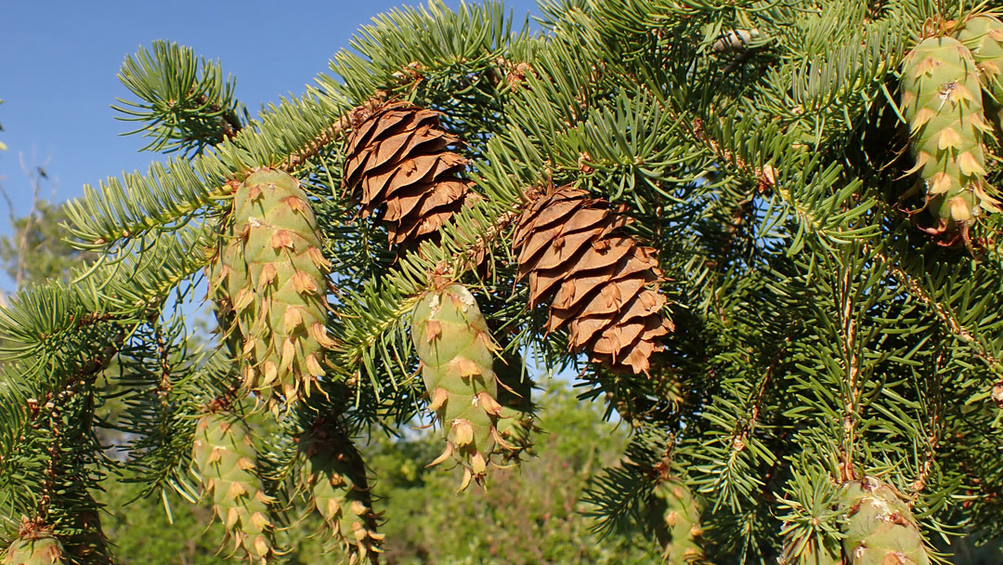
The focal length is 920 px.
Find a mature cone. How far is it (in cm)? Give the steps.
Position in the image: (276, 287)
Opposite edges: (266, 168), (286, 401)
Span in pixels = √((286 - 266)² + (401 - 168)²) = 234 px
True span ≈ 11.0 cm
Depth = focal length × true span / span in pixels = 920 × 11.0 / 234 = 43.2 cm
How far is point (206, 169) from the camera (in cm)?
48.6
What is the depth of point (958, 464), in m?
0.500
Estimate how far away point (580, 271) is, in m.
0.439
